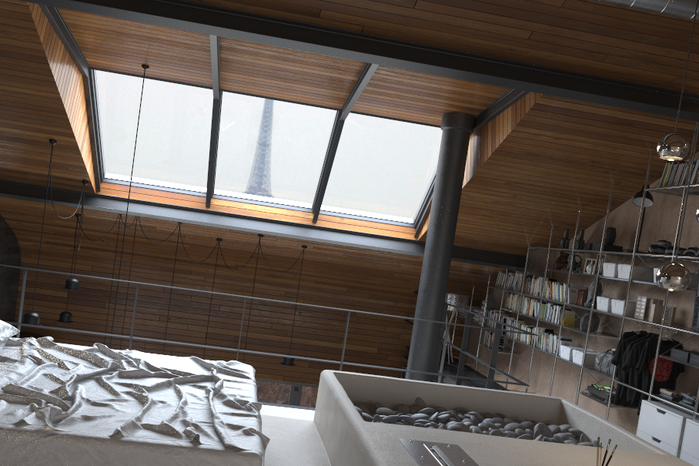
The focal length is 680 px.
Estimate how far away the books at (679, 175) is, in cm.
582.4
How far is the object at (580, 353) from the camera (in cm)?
718.8
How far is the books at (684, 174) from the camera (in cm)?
572.4
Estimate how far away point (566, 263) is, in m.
7.574
